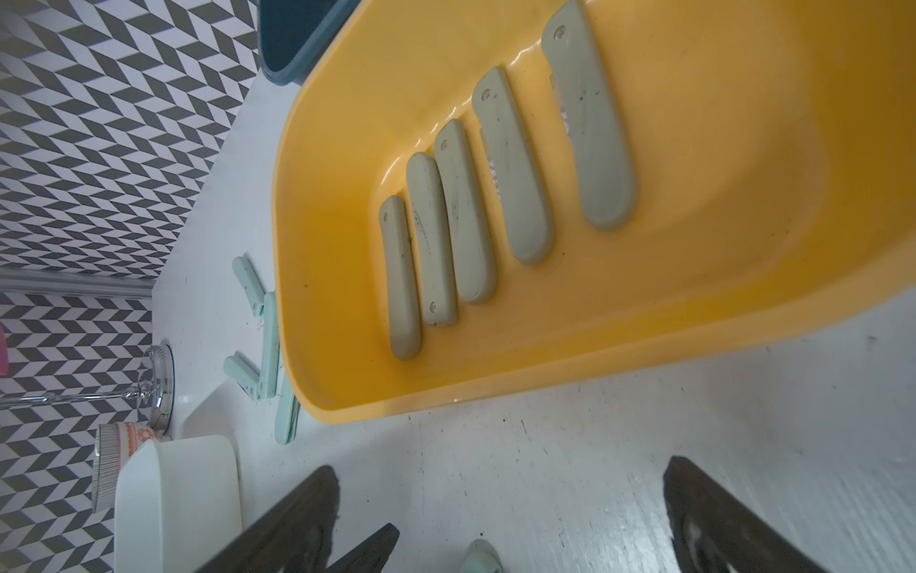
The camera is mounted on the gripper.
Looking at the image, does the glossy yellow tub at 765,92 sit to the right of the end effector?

yes

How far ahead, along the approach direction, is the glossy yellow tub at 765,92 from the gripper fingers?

2.5 inches

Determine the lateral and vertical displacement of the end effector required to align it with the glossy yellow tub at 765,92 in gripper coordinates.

right by 3.7 inches, up by 3.8 inches

